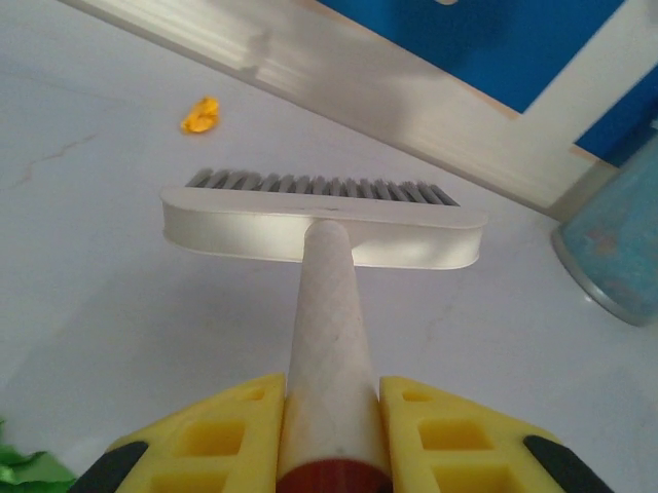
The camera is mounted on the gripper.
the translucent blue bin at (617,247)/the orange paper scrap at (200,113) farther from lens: The translucent blue bin.
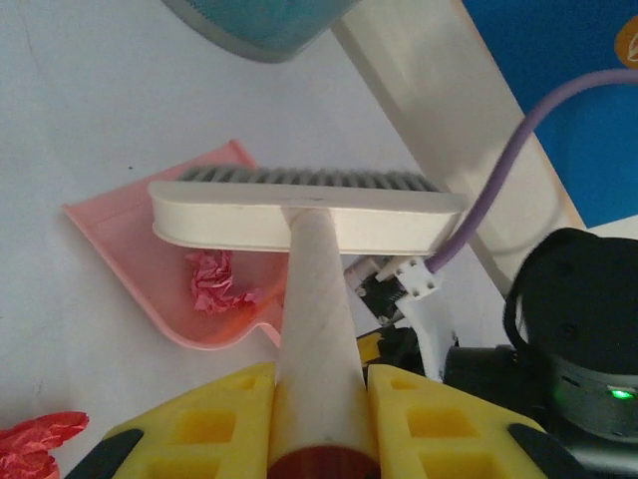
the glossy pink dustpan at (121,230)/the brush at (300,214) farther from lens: The glossy pink dustpan.
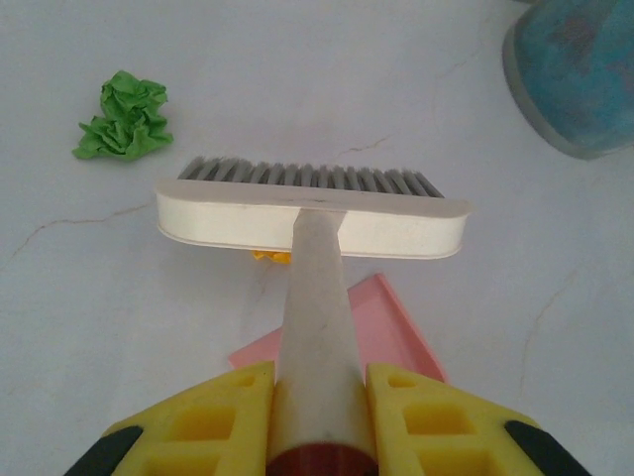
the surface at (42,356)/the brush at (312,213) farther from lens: The surface at (42,356).
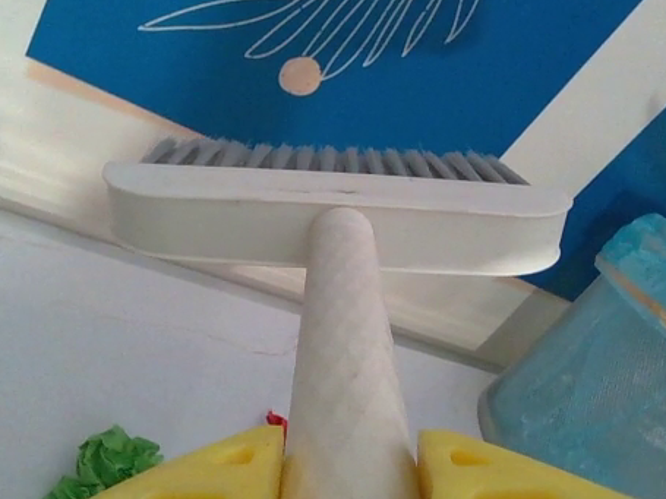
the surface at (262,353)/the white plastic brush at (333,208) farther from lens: The surface at (262,353).
